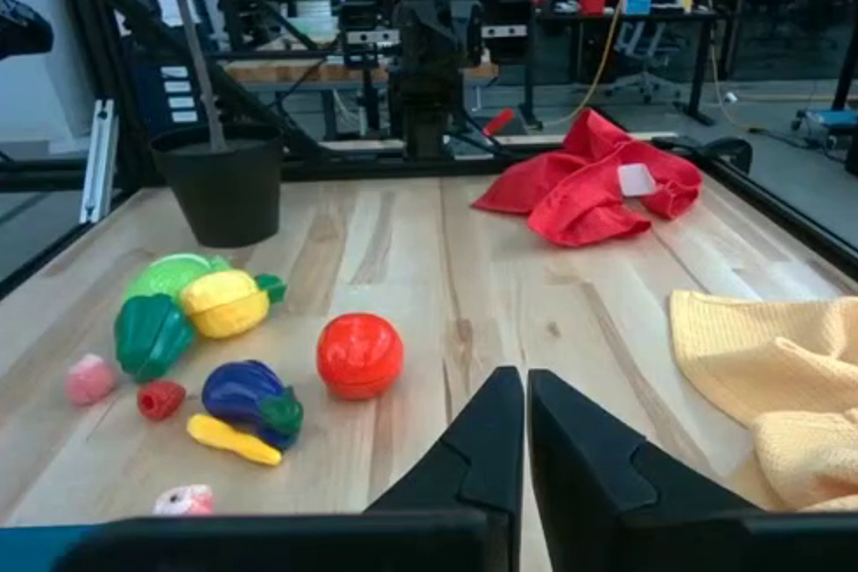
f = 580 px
If the wrist rolled 180 degrees so the camera is upside down, would the red ball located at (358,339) show up to the right or left of the dark green pepper located at (153,323)? -> Left
In a photo editor, should I drag the dark green pepper located at (153,323) right or left to bring it horizontally closer to the red ball? -> Right
